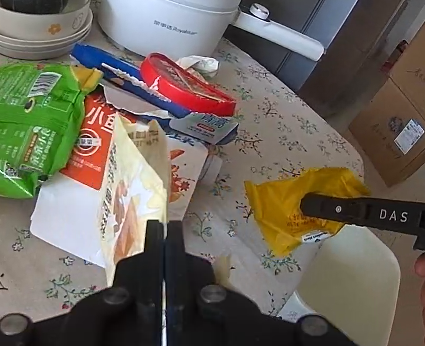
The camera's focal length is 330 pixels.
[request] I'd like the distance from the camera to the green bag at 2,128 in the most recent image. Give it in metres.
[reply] 0.229 m, roughly.
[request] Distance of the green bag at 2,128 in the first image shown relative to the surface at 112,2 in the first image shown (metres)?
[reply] My estimate is 0.290 m.
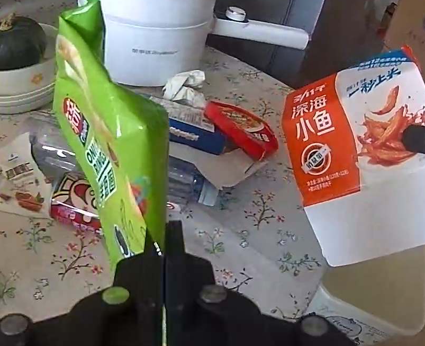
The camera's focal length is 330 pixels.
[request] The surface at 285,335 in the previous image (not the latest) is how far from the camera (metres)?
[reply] It's 0.074 m away.
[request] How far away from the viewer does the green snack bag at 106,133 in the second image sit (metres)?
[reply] I'd estimate 0.116 m.
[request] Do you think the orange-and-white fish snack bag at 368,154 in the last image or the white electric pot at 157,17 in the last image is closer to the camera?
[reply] That's the orange-and-white fish snack bag.
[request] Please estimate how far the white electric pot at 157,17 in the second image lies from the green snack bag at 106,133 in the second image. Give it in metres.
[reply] Around 0.343 m, point to point.
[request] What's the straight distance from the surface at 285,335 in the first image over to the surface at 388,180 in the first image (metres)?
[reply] About 1.339 m apart.
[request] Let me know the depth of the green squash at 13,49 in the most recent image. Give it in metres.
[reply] It's 0.342 m away.
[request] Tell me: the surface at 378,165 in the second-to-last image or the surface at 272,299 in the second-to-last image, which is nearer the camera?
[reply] Going with the surface at 272,299 in the second-to-last image.
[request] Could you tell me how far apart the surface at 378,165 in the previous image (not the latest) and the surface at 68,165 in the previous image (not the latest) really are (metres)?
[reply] Close to 1.281 m.
